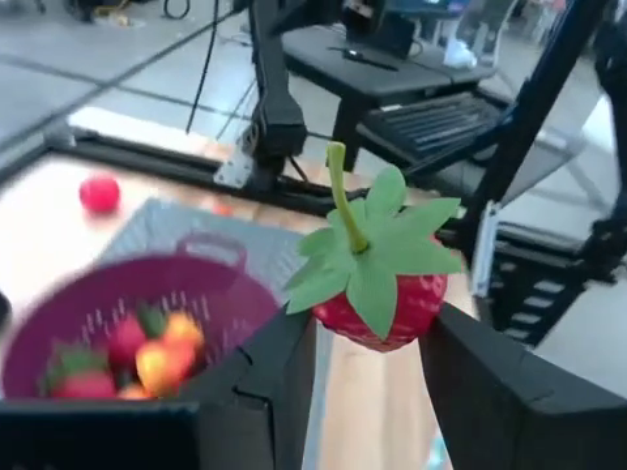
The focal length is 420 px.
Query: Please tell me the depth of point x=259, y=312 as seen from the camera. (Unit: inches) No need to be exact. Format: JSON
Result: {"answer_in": 12}
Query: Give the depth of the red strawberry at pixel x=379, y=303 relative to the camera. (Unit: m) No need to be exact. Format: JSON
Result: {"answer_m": 0.08}
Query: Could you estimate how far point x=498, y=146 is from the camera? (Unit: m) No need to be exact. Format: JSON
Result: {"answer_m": 0.61}
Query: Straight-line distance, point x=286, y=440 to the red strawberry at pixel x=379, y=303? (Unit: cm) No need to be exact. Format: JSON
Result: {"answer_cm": 3}
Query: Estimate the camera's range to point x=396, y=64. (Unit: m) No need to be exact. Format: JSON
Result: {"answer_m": 1.05}
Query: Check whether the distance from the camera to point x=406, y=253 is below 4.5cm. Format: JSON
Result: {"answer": false}
